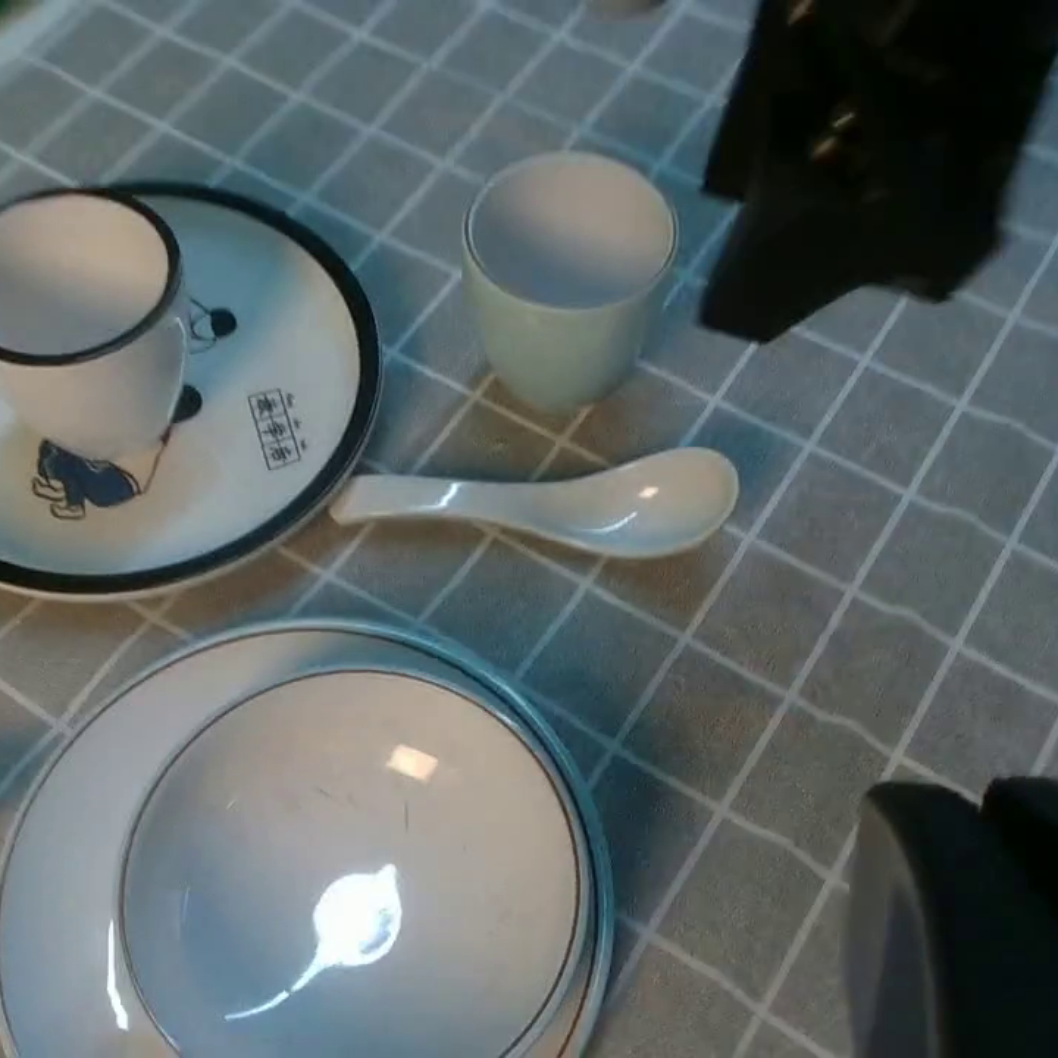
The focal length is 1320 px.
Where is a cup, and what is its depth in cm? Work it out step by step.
Pixel: (572, 229)
Edge pixels: (521, 399), (595, 154)
Apparent size = sqrt((595 - 521)^2 + (399 - 154)^2) = 256 px
Physical size ≈ 9.0 cm
Depth = focal length * physical size / apparent size = 1320 * 9.0 / 256 = 46.4 cm
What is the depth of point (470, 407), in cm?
50.9
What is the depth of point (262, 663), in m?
0.432
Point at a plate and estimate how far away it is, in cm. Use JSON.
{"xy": [68, 526], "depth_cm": 47.5}
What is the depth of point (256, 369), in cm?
51.3
